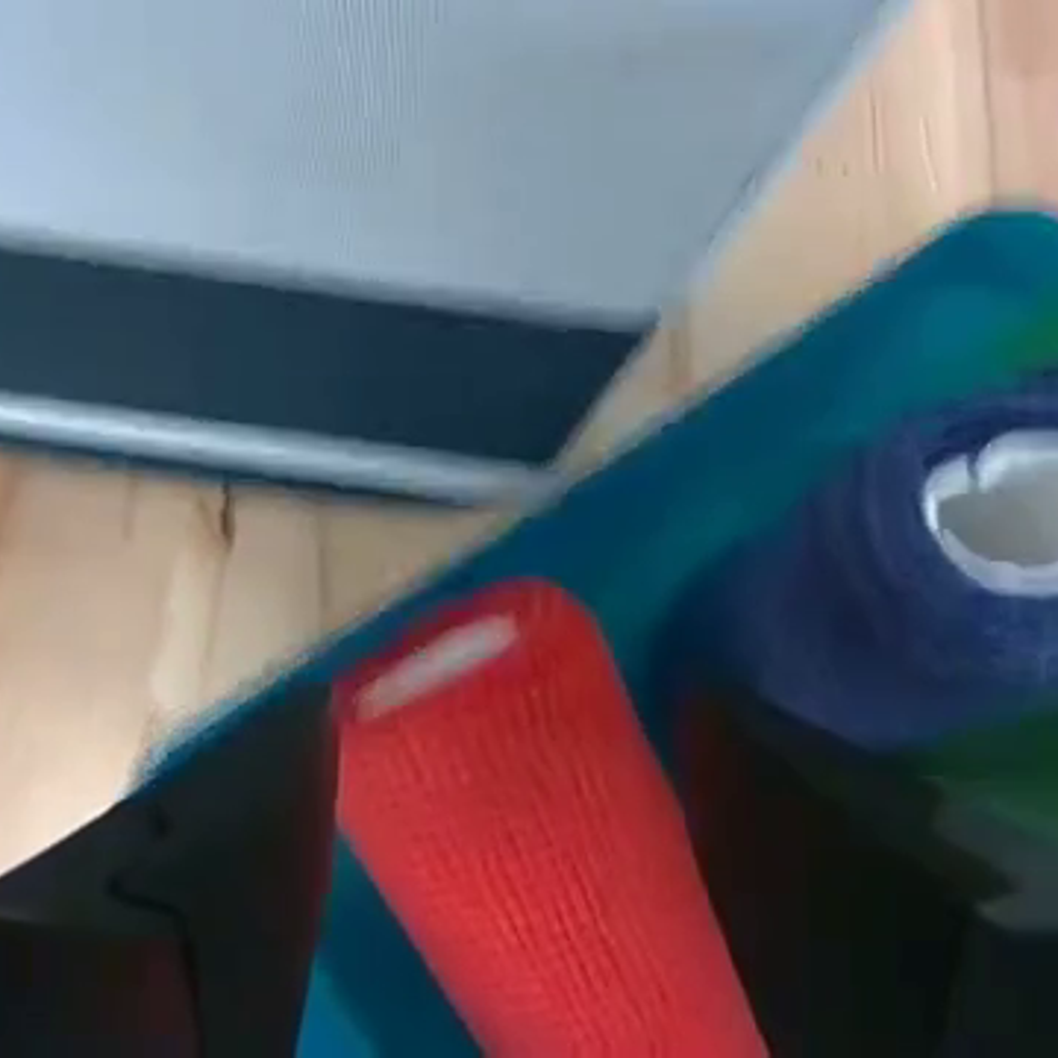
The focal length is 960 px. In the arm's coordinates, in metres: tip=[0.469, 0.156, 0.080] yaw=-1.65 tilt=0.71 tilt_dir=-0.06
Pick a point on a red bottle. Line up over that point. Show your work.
Red bottle: at (512, 839)
Going straight down, the gripper lands at: (513, 728)
Error right in the image ≈ 0.000 m
Error up in the image ≈ -0.014 m
Image right, in the arm's axes = (cos(yaw), sin(yaw)) = (cos(-1.65), sin(-1.65)) = (-0.079, -0.997)
Image up, in the arm's axes = (-sin(yaw), cos(yaw)) = (0.997, -0.079)
Move = error right * image right + error up * image up = 0.000 * (-0.079, -0.997) + (-0.014) * (0.997, -0.079) = (-0.014, 0.001) m
Target = tip + move = (0.469, 0.156) + (-0.014, 0.001) = (0.455, 0.157) m
Distance to move = sqrt((-0.014)^2 + 0.001^2) = 0.014 m
Lined up before the move (within 0.02 m)? 0.014 < 0.02, so yes
